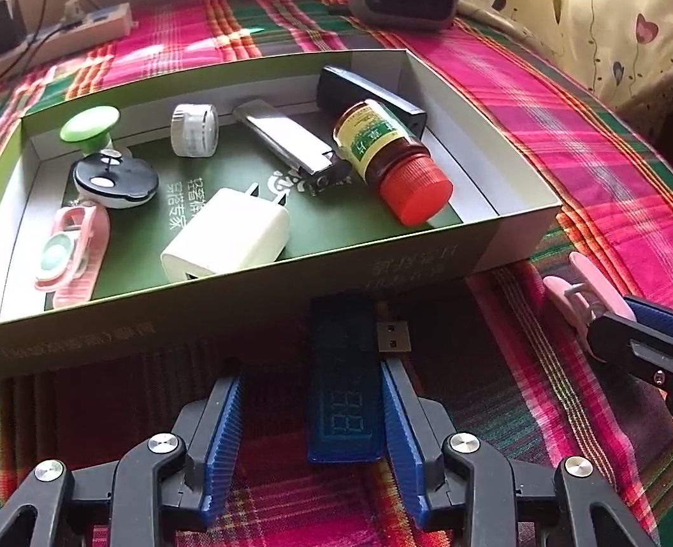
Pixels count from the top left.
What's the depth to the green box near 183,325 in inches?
The image puts the green box near 183,325 at a depth of 4.6 inches.
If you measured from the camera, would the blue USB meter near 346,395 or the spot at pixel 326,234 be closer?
Of the blue USB meter near 346,395 and the spot at pixel 326,234, the one in front from the camera's view is the blue USB meter near 346,395.
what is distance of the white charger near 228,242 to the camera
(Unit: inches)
The range from the camera to the white charger near 228,242 is 5.1 inches.
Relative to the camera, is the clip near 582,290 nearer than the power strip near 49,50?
yes
